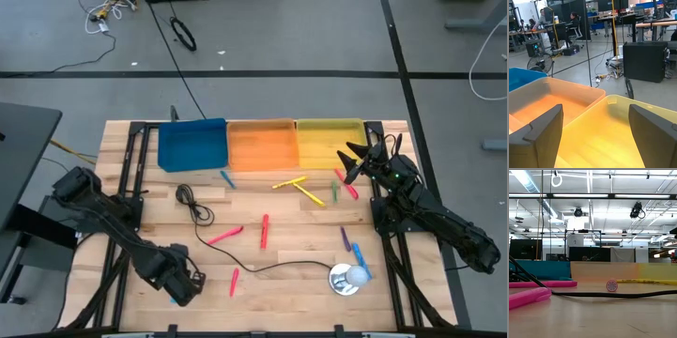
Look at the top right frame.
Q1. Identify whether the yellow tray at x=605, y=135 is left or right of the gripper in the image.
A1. It's right for the yellow tray at x=605, y=135.

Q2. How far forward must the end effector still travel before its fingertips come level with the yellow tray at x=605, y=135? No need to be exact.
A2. Around 16cm forward.

